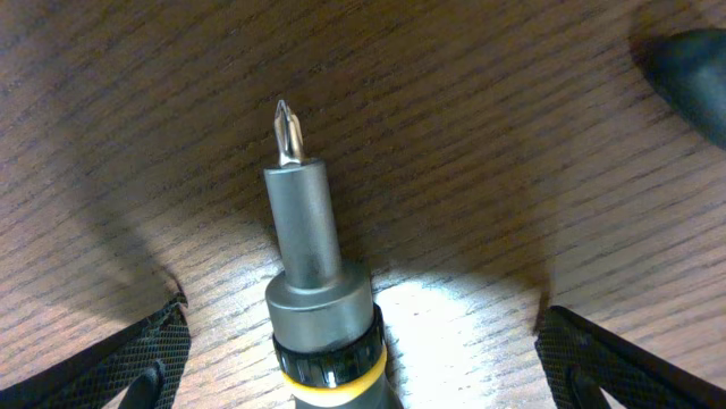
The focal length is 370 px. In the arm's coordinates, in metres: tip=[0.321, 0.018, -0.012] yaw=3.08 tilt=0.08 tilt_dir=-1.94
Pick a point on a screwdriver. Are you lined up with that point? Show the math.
Screwdriver: pixel (326, 317)
Where the gripper would land: (358, 338)
Gap right in the image ≈ -0.007 m
Gap up in the image ≈ 0.021 m
Image right, in the arm's axes = (cos(yaw), sin(yaw)) = (cos(3.08), sin(3.08)) = (-0.998, 0.062)
Image up, in the arm's axes = (-sin(yaw), cos(yaw)) = (-0.062, -0.998)
Move = gap right × image right + gap up × image up = -0.007 × (-0.998, 0.062) + 0.021 × (-0.062, -0.998) = (0.006, -0.021) m
Goal = tip + move = (0.321, 0.018) + (0.006, -0.021) = (0.327, -0.003) m
Length of the move = √(0.006² + (-0.021)²) = 0.022 m
Lined up (within 0.02 m)? 0.022 ≥ 0.02, so no
